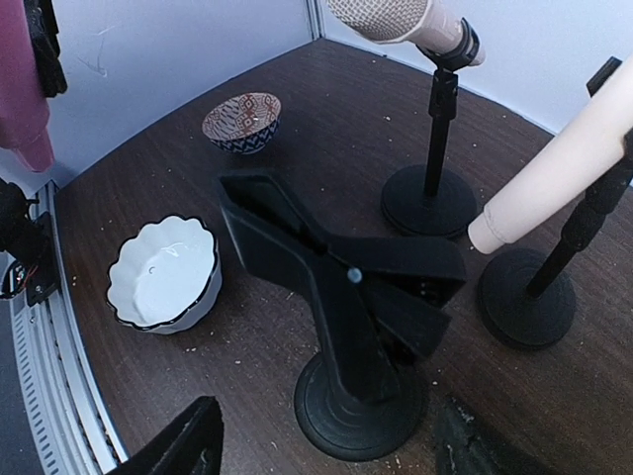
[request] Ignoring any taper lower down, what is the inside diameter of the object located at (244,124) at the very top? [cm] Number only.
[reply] 11
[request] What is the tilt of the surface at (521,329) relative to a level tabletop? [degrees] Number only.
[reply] 6
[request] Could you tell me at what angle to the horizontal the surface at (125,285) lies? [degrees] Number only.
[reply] 71
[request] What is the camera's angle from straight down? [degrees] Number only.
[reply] 37
